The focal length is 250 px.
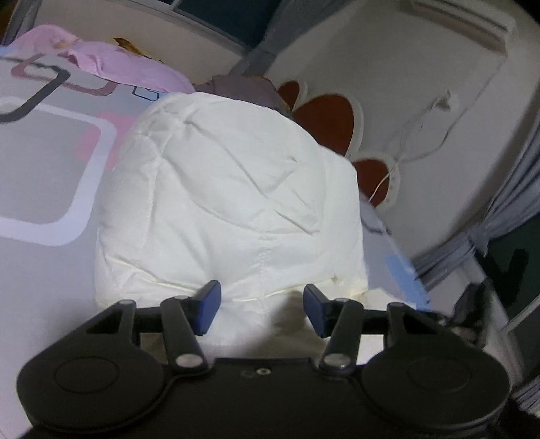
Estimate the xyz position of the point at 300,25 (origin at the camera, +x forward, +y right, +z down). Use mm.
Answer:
(1510, 264, -1609)

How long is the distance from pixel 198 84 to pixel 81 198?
1.80 m

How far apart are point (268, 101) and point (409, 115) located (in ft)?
2.83

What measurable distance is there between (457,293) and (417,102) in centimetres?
105.3

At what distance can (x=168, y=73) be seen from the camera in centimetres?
66.4

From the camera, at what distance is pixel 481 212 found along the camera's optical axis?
2.587ft

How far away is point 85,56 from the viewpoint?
34.5 cm

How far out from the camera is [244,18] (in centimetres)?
142.7

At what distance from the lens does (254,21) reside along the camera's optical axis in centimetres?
147.1

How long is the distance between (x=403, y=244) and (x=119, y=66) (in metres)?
1.33

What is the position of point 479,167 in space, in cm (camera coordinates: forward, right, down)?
(87.7, 102.5, -30.1)

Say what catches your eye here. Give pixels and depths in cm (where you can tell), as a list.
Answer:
- cream padded garment (232, 202)
- pink cloth (111, 65)
- red heart-shaped cushion (324, 117): 153.2 cm
- patterned bed sheet (43, 176)

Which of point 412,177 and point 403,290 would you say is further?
point 412,177

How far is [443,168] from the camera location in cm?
101.4

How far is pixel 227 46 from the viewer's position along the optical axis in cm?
155.9

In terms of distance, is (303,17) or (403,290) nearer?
(403,290)

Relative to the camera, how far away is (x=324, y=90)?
1641mm

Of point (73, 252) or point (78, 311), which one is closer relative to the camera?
point (78, 311)
